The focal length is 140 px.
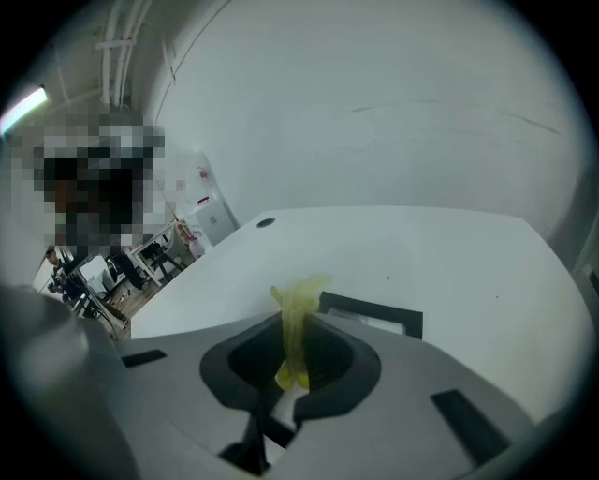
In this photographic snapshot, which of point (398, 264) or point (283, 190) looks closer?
point (398, 264)

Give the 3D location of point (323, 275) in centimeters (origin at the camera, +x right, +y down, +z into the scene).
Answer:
(4.1, 5.5, 21.7)

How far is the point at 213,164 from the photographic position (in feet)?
3.198

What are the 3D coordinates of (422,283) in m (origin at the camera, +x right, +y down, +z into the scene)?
(0.166, 0.057, 0.147)

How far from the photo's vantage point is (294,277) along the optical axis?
0.755 ft

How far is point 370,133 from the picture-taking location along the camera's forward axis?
1.448ft

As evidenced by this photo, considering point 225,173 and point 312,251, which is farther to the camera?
point 225,173

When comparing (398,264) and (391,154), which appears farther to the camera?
(391,154)

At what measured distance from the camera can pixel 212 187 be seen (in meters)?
1.109

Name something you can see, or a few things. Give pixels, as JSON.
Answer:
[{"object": "cloth", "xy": [295, 323]}]

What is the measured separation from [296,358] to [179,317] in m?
0.259

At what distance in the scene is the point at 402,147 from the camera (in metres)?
0.408

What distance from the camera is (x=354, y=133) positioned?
1.544 feet

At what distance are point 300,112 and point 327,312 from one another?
2.462ft

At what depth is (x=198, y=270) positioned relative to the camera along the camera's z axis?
33.6 centimetres

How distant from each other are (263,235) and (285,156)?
50.6cm

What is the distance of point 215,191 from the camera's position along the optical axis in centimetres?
113.0

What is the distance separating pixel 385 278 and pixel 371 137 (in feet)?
1.837
